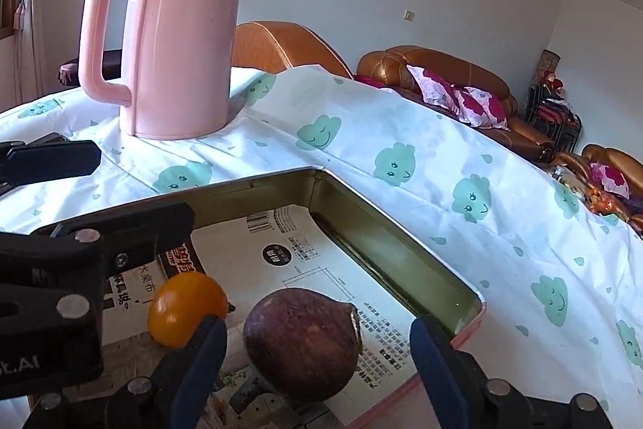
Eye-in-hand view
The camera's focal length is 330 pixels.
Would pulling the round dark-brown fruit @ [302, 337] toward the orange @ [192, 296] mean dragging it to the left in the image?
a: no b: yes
b

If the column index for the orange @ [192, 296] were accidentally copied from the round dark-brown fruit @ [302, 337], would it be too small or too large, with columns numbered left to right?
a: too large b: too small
a

